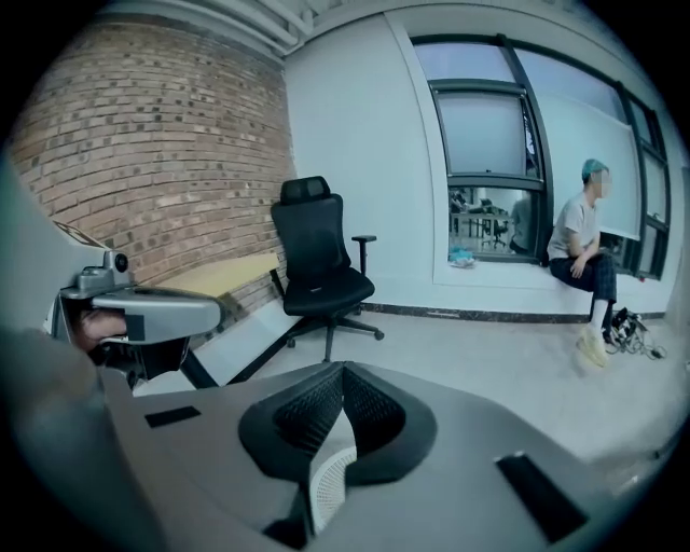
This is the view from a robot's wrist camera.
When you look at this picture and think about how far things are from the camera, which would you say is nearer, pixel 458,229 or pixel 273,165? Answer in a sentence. Between pixel 273,165 and pixel 458,229, the nearer to the camera turns out to be pixel 273,165.
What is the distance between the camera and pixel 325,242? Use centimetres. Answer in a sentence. Seen from the camera, pixel 325,242 lies at a depth of 115.8 centimetres.
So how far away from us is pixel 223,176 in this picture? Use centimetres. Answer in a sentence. In this image, the depth of pixel 223,176 is roughly 71.5 centimetres.
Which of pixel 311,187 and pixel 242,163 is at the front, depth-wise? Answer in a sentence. Measured from the camera, the closer of pixel 311,187 and pixel 242,163 is pixel 242,163.
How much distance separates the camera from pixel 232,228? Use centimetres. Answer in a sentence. As far as I can tell, pixel 232,228 is 82.3 centimetres from the camera.
